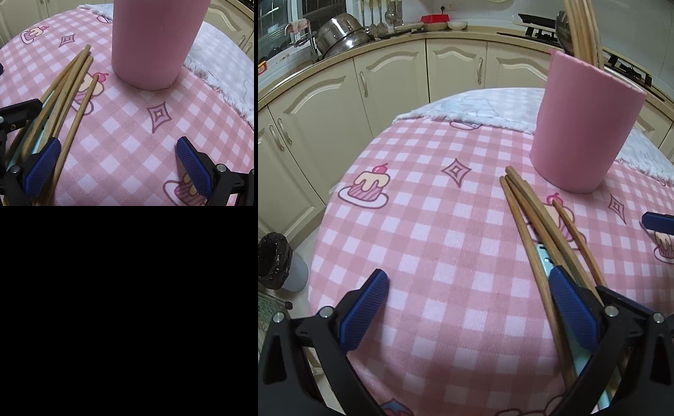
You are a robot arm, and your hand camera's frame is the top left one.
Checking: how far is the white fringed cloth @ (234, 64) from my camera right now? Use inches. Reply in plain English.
Measured from the camera, the white fringed cloth @ (234, 64) is 8 in away.
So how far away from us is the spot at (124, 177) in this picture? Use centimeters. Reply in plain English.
The camera is separated from the spot at (124, 177) by 10 cm.
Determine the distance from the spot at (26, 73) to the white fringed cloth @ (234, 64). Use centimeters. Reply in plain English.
In the real scene, the spot at (26, 73) and the white fringed cloth @ (234, 64) are separated by 33 cm, point to point.
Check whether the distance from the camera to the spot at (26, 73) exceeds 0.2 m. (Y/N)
N
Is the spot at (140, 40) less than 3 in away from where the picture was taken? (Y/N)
N
